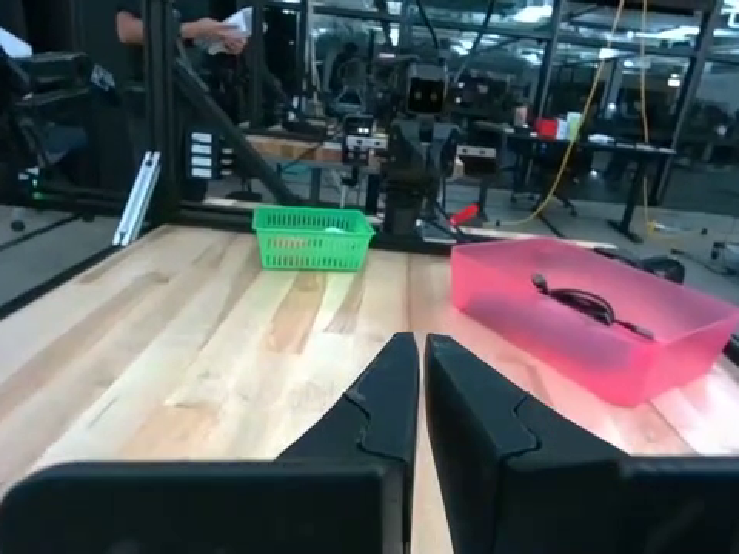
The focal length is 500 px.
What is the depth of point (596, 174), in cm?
451.6
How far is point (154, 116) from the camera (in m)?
0.70
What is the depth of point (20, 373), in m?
0.38
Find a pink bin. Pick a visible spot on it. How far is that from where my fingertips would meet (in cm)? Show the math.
Where the fingertips would meet: pixel (431, 357), depth ~ 10.9 cm
Pink bin: pixel (625, 367), depth ~ 40.9 cm
Ahead = object depth - fingertip depth = 40.9 - 10.9 = 30.0 cm
Right of the fingertips ~ 18.9 cm
Down from the fingertips ~ 6.0 cm
Distance = sqrt(ahead**2 + right**2 + down**2) = sqrt(30.0**2 + 18.9**2 + 6.0**2) = 36.0 cm
